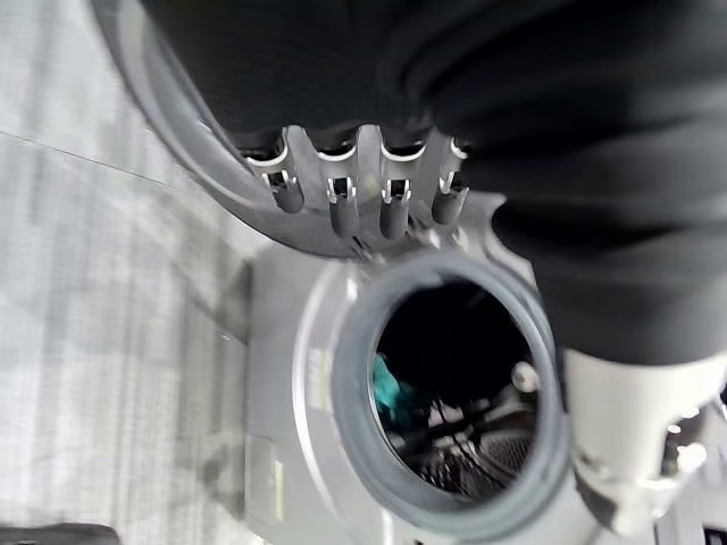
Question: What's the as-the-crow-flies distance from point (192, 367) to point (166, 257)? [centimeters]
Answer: 20.2 cm

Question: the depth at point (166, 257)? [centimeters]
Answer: 62.7 cm

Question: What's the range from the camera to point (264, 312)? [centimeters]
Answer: 67.8 cm

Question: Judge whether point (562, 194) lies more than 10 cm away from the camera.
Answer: nope

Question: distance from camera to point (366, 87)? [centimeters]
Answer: 6.8 cm

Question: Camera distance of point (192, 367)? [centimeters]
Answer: 63.7 cm

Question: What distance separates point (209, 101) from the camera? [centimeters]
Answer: 8.0 cm

